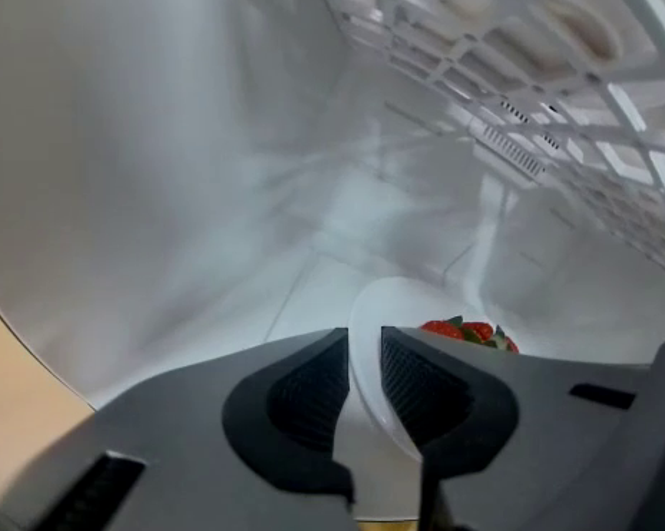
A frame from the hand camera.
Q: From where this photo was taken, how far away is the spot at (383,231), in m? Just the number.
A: 0.21
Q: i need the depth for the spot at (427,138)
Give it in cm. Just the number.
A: 15
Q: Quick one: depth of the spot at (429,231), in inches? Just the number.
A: 8
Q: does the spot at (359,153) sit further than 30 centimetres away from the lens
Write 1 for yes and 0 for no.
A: 0
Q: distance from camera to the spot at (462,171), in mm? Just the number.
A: 162
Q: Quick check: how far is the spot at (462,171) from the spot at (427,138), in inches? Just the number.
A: 2
